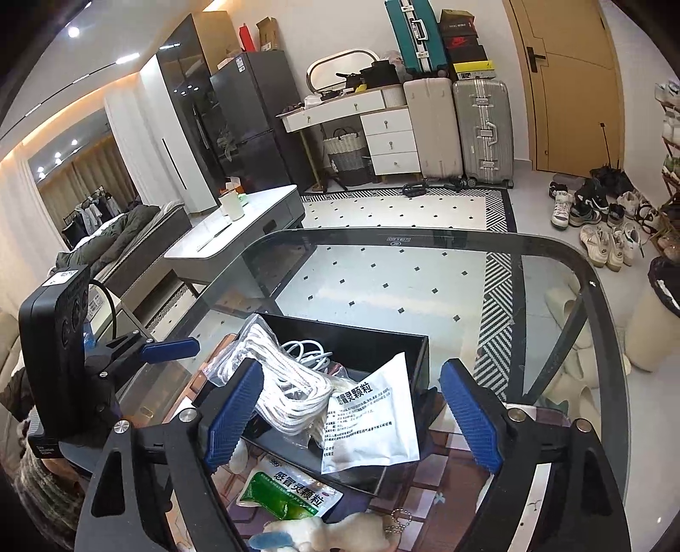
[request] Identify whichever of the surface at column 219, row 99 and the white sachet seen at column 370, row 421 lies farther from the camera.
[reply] The surface at column 219, row 99.
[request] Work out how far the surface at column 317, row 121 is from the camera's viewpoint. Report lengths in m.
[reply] 1.59 metres.
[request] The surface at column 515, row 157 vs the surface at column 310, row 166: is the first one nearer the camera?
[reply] Yes.
